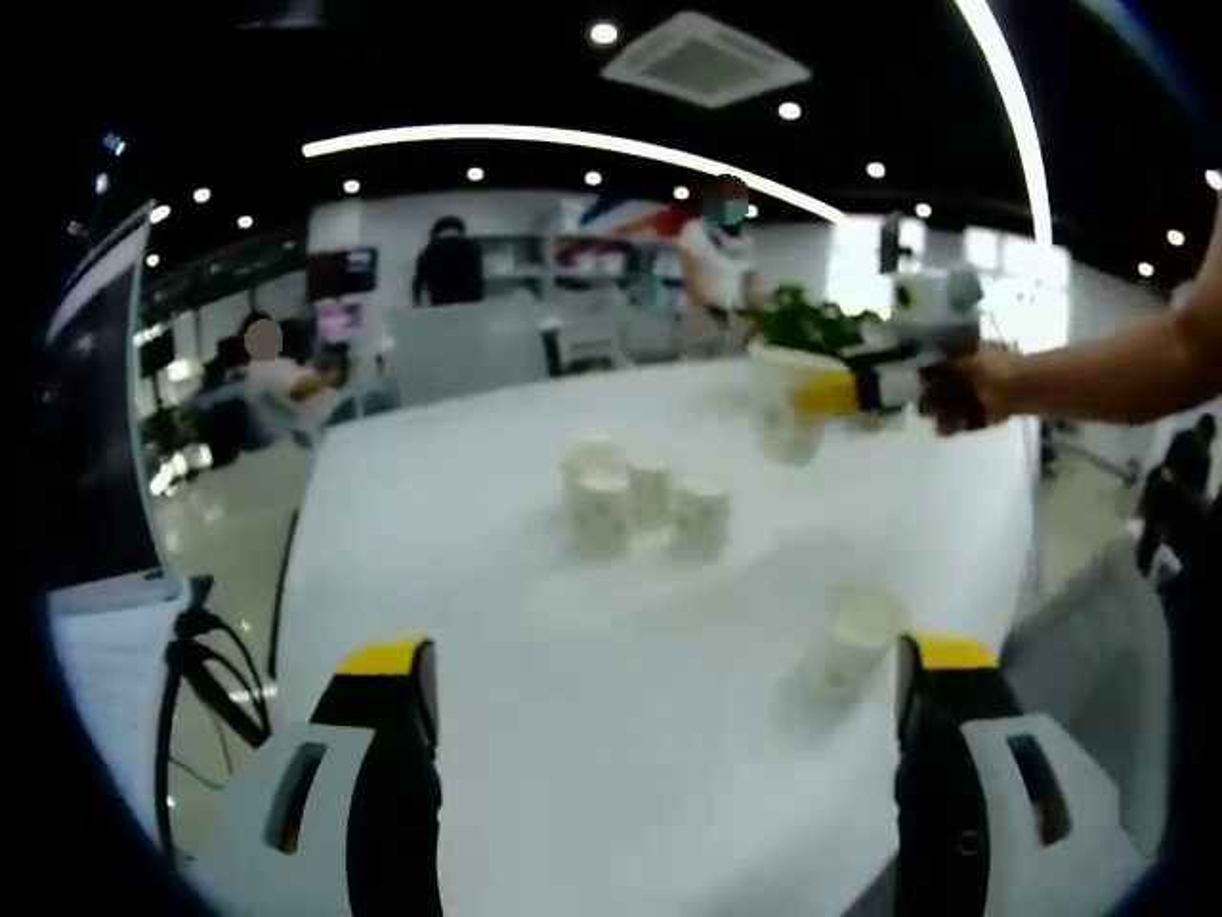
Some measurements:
Operator: Estimate the white paper cup at (x=701, y=501)'s real width, not how big it looks in the image. Report lengths in m. Format: JSON
Robot: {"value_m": 0.056}
Operator: What's the biggest dimension of the white paper cup at (x=701, y=501) in m? Format: JSON
Robot: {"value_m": 0.085}
Operator: Which one's further back, the leafy green plant or the white paper cup at (x=701, y=501)? Format: JSON
Robot: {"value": "leafy green plant"}
